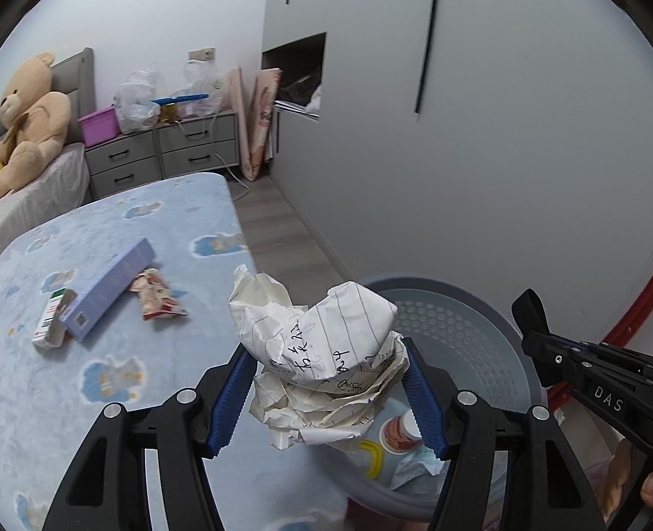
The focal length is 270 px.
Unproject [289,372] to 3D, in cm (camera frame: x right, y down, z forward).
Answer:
(-1.2, 3.6, 8.4)

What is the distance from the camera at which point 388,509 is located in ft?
0.40

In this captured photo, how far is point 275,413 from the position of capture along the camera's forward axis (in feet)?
0.29

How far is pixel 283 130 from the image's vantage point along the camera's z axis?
1259mm

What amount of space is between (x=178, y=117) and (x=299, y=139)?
0.76 m

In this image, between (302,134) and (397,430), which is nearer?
(397,430)

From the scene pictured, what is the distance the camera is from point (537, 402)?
0.18 metres

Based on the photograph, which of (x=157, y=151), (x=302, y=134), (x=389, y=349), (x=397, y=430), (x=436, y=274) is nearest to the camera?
(x=389, y=349)

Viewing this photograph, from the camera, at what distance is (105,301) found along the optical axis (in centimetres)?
22.1

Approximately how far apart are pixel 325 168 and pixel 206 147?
83.5cm

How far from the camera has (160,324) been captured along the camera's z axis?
0.780 feet

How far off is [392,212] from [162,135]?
129.7 cm

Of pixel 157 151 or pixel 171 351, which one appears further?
pixel 157 151

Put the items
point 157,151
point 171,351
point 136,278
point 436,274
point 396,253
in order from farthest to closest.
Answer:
point 157,151 → point 396,253 → point 436,274 → point 136,278 → point 171,351

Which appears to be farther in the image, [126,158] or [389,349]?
[126,158]

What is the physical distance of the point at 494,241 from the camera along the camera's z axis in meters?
0.40

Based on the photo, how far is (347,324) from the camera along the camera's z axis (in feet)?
0.28

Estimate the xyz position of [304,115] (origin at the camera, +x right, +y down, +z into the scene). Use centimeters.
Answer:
(-9.3, -64.6, 103.0)

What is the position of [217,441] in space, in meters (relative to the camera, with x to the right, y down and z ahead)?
(-0.031, 0.049, 0.060)

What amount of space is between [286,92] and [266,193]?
58.1 centimetres

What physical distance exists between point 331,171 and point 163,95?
1.21m

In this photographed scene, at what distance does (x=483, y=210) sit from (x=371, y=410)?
0.44 m

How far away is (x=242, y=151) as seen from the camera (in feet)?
4.72
